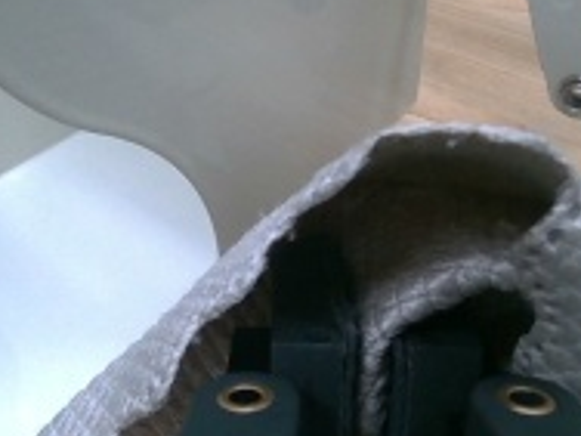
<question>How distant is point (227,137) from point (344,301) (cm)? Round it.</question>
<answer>4 centimetres</answer>
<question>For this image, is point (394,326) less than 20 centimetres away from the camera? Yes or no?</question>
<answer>yes</answer>
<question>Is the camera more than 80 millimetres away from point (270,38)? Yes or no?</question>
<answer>yes</answer>
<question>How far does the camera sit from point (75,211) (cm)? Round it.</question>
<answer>19 centimetres</answer>
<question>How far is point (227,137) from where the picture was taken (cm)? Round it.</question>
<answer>11 centimetres</answer>
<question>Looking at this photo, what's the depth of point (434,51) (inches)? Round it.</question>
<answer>9 inches</answer>
